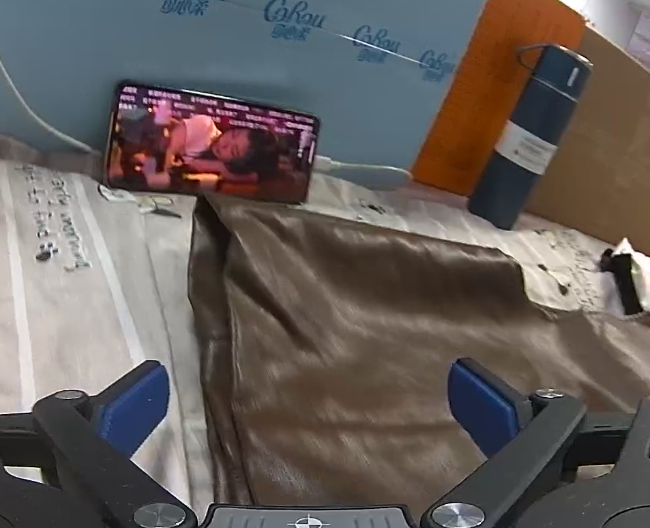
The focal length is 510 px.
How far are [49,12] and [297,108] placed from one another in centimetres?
20.5

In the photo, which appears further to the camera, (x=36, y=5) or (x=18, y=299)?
(x=36, y=5)

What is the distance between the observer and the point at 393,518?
0.203 ft

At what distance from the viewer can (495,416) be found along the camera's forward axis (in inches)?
4.34

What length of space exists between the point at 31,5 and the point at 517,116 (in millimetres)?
486

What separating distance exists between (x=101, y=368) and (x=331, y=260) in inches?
4.92

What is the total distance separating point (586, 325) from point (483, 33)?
0.357 m

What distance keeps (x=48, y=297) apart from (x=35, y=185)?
8.8 centimetres

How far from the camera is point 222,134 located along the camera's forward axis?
0.335m

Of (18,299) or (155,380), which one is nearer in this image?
(155,380)

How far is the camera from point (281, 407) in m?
0.180

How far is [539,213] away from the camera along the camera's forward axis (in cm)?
70.1

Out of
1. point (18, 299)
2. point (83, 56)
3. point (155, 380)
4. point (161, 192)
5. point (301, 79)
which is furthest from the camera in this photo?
point (301, 79)

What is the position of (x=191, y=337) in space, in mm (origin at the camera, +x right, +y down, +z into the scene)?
(-58, 32, 216)

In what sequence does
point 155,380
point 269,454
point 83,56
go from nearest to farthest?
point 155,380 < point 269,454 < point 83,56

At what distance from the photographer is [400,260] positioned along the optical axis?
275 mm

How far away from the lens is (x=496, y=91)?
559mm

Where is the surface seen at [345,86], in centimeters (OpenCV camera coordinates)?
(1.7, -14.7, 40.4)

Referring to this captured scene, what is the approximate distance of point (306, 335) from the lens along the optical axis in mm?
211

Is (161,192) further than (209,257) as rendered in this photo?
Yes

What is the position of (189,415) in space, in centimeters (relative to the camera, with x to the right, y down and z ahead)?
(-5.1, 5.7, 18.2)

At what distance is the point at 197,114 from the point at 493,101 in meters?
0.391

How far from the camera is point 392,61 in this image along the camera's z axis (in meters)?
0.417
